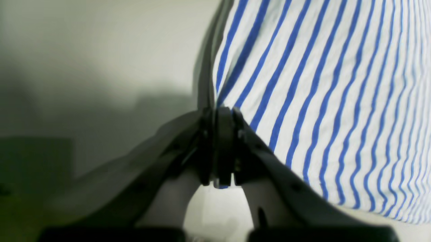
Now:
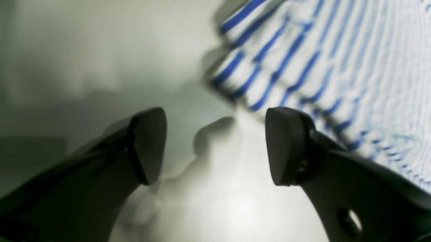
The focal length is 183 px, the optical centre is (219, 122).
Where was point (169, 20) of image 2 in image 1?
out of view
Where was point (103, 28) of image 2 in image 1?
out of view
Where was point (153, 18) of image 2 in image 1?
out of view
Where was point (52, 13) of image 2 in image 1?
out of view
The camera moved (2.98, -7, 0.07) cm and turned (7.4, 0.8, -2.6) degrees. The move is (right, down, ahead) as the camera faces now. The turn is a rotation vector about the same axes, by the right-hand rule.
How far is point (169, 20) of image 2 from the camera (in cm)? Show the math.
In image 1: out of view, so can't triangulate
Depth by eye: about 12.9 cm
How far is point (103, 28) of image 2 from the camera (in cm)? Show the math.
In image 1: out of view, so can't triangulate
Depth by eye: about 11.5 cm
